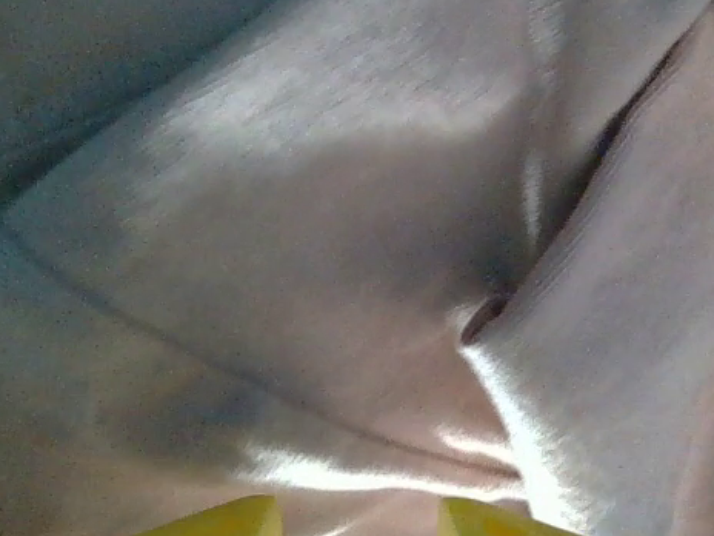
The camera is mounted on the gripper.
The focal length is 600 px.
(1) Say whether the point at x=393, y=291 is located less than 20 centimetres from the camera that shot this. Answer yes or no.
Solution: Yes
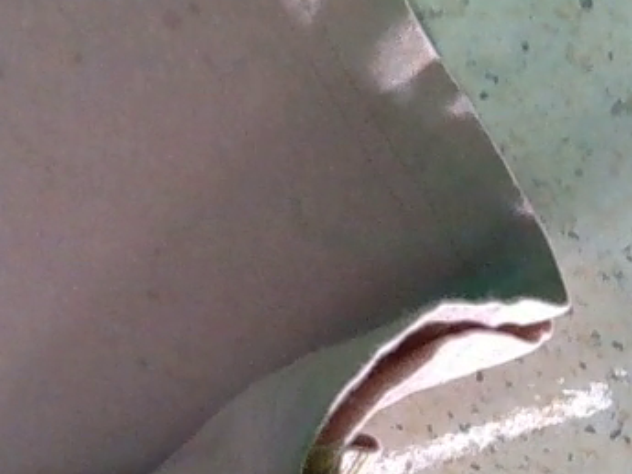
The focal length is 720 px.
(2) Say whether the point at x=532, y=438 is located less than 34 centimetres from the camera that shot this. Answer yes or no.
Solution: Yes
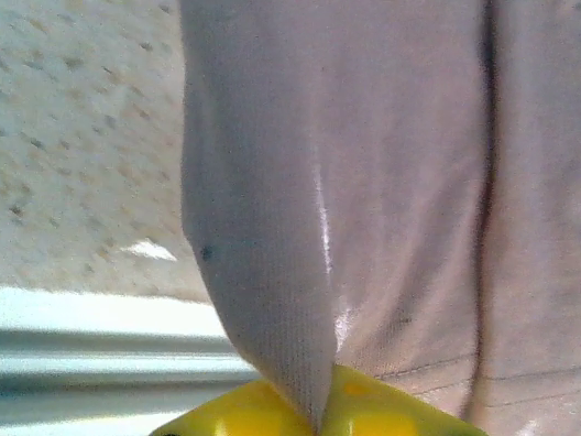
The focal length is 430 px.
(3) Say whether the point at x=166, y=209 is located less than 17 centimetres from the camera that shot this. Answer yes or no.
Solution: Yes
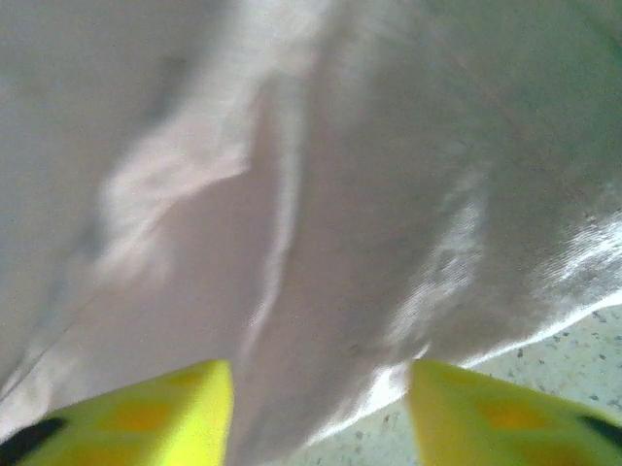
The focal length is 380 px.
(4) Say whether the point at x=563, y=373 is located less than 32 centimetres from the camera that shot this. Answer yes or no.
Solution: Yes
